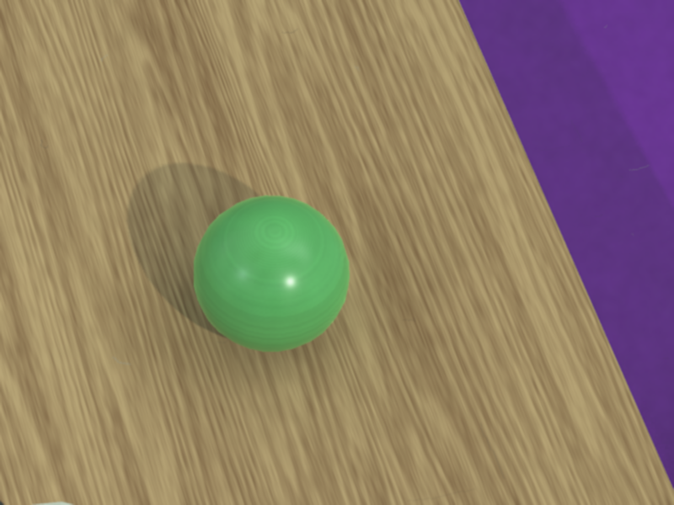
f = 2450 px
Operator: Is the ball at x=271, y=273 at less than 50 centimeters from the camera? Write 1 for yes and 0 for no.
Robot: 0
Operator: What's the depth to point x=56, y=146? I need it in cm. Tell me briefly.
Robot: The camera is 94.7 centimeters from point x=56, y=146.
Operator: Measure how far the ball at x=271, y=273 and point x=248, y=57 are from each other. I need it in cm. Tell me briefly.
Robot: Roughly 14.4 centimeters in a straight line.
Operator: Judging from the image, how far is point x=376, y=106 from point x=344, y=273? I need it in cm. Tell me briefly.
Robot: Best guess: 11.1 centimeters.
